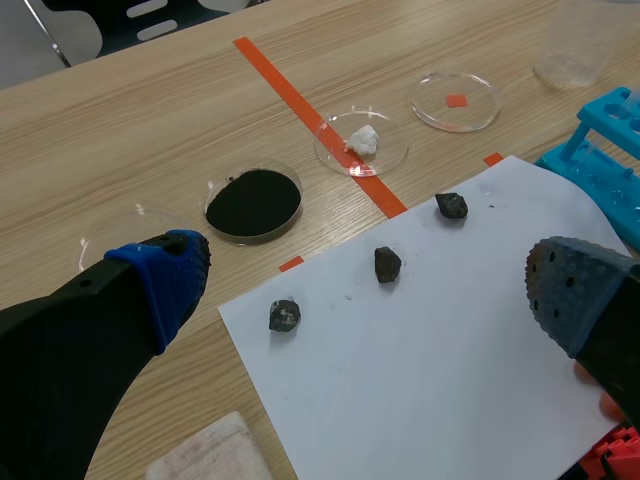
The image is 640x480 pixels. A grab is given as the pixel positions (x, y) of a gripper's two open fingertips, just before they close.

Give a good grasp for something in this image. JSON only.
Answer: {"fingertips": [[253, 328], [314, 309]]}

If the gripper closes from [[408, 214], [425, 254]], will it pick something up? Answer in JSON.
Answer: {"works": false, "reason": "misses"}

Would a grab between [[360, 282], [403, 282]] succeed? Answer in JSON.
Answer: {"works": false, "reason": "slips"}

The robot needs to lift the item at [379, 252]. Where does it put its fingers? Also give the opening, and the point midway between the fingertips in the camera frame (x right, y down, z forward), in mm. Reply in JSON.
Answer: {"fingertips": [[359, 260], [413, 273]], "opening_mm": 42, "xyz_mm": [48, 15, 305]}

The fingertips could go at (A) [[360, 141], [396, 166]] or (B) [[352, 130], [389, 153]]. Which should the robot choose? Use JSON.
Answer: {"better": "B", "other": "finger_hits_object"}

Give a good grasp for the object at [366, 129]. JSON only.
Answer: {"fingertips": [[336, 143], [387, 146]]}

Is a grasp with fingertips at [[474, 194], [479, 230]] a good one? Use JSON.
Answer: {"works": false, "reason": "misses"}

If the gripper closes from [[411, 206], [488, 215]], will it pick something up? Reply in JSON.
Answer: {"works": true}

